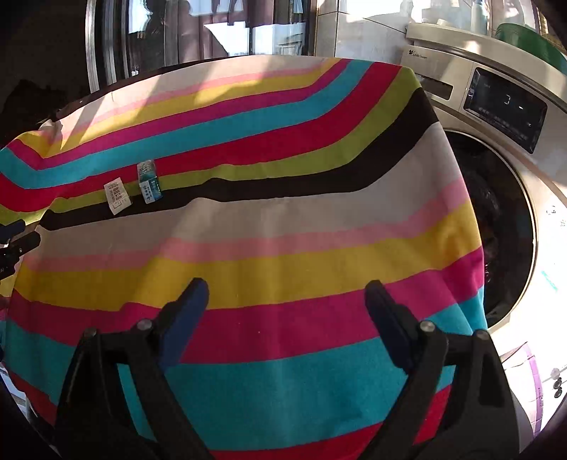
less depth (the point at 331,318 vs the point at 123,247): The point at 331,318
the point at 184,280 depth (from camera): 6 inches
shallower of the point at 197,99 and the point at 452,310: The point at 452,310
